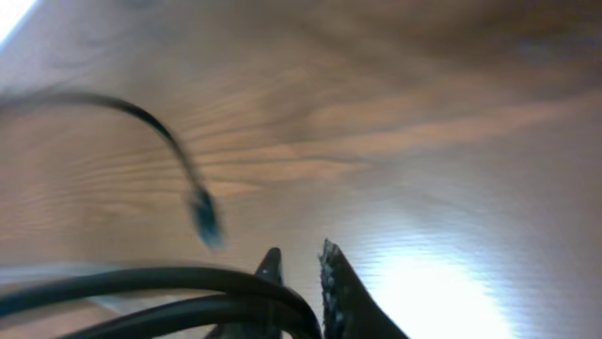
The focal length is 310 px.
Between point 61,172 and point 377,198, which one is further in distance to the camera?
point 61,172

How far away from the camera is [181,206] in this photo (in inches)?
12.64

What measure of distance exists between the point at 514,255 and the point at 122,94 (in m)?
0.395

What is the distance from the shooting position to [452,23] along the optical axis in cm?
18.5

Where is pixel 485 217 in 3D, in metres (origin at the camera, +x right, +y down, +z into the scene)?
(0.117, 0.031, 0.188)

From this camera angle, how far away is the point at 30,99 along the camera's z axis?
1.503ft

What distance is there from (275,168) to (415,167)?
0.367 feet

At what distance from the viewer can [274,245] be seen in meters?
0.268

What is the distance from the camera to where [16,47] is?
46.0 cm

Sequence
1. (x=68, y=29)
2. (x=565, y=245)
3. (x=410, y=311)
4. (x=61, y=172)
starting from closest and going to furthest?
(x=565, y=245), (x=410, y=311), (x=68, y=29), (x=61, y=172)

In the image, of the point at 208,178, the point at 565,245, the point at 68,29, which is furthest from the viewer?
the point at 68,29

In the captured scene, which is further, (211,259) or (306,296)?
(211,259)

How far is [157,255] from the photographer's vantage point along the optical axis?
35.1cm

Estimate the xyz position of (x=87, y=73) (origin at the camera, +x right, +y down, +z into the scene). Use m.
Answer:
(-0.263, -0.118, 0.378)

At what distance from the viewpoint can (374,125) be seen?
215 mm

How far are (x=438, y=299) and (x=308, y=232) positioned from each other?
0.104 metres

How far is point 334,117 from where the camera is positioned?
0.228m

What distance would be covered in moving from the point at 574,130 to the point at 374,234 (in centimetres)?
13.0

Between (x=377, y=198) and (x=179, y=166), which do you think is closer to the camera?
(x=377, y=198)

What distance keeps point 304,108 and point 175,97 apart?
14.7 centimetres

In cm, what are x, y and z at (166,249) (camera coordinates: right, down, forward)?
(-14.8, 9.1, 34.2)

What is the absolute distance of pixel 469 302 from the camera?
198mm

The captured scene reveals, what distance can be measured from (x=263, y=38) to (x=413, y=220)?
183mm
